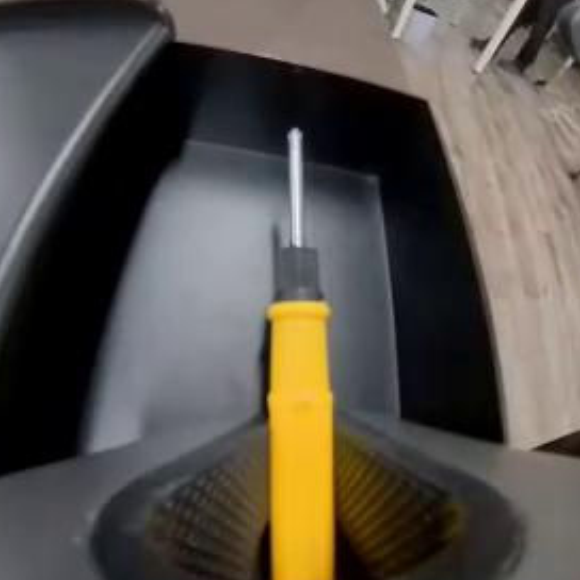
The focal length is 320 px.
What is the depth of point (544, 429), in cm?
91.3
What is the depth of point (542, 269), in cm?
126.8
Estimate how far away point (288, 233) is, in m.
0.151
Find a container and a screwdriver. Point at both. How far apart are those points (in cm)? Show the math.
Container: at (165, 308), depth ~ 12.2 cm
Screwdriver: at (297, 436), depth ~ 10.2 cm
Gap across the image ~ 6.6 cm
Depth gap = 12.2 - 10.2 = 2.0 cm
Total distance = sqrt(gap across the image**2 + depth gap**2) = sqrt(6.6**2 + 2.0**2) = 6.9 cm
